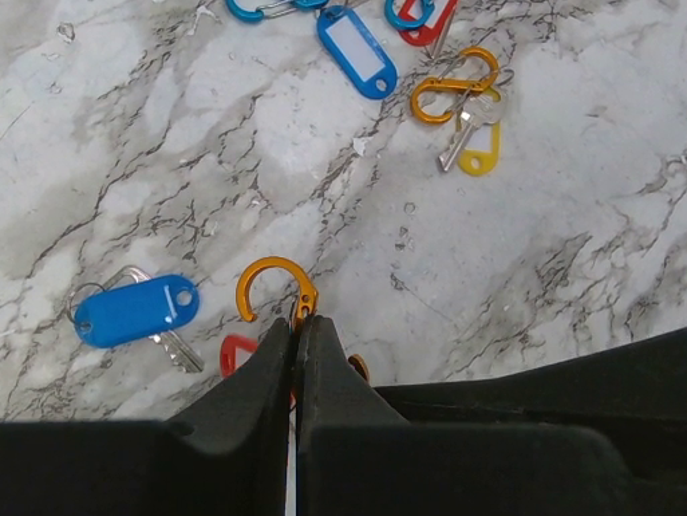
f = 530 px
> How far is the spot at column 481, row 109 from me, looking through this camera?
around 26.0 centimeters
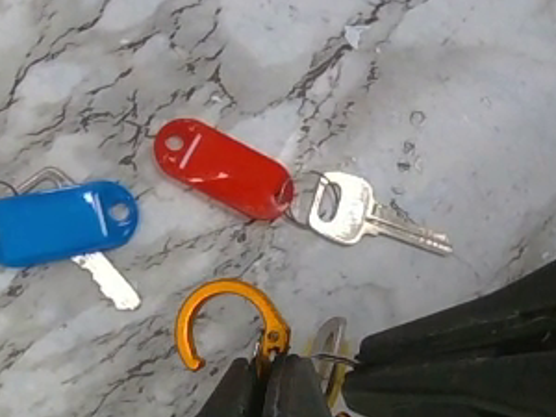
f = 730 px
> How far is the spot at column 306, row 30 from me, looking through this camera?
around 26.4 centimeters
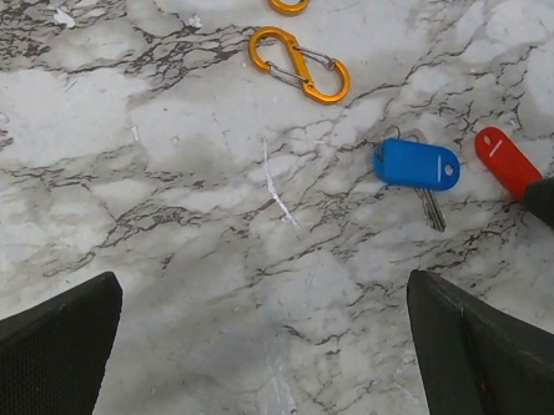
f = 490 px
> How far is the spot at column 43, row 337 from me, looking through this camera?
around 10.0 centimeters
